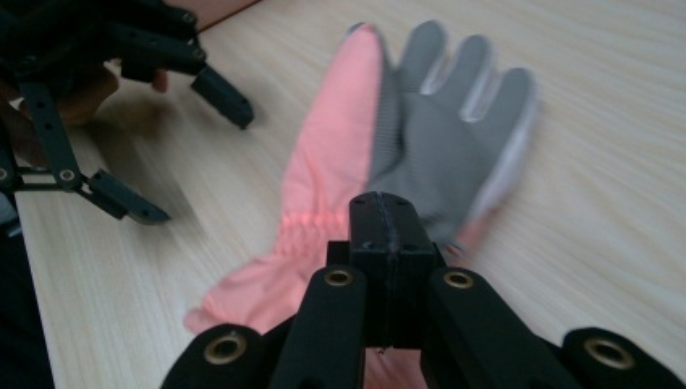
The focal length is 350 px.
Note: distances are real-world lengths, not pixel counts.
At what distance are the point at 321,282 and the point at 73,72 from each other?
192 millimetres

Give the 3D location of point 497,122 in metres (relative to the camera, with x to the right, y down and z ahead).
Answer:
(0.085, -0.039, 0.192)

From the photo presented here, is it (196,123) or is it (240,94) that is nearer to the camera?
(240,94)

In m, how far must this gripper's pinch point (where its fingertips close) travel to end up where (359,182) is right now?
0.06

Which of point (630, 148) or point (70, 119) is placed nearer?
point (630, 148)

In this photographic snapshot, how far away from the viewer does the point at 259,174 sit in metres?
0.21

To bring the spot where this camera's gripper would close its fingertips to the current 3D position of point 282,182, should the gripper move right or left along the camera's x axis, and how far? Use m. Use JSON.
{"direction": "left", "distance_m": 0.040}

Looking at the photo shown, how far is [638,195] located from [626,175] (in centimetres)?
1.1

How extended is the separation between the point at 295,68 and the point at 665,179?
225mm

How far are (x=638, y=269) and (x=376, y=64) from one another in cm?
15.2

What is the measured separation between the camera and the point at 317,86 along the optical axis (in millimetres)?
241

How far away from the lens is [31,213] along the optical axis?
22.5cm

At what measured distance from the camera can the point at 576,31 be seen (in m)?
0.23

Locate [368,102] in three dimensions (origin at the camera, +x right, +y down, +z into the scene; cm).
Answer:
(1.3, -4.6, 17.9)

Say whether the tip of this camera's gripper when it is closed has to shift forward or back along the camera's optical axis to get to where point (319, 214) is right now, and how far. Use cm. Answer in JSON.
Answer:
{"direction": "forward", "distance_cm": 6.1}

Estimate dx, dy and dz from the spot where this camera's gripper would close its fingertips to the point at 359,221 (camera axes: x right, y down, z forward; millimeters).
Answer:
(-4, 1, -18)

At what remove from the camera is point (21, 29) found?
0.522 ft

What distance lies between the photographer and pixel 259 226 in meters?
0.19

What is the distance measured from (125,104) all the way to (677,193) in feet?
1.14

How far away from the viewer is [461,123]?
19.2 cm

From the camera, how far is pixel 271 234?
186 millimetres

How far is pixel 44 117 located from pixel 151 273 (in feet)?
0.29

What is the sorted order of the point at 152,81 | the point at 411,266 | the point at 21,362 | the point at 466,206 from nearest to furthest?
the point at 411,266, the point at 466,206, the point at 152,81, the point at 21,362

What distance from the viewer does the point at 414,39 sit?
0.744 ft

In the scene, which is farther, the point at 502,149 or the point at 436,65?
the point at 436,65

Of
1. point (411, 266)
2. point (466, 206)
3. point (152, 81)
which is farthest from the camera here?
point (152, 81)

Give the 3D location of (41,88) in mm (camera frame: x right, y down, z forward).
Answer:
(-143, -50, 166)
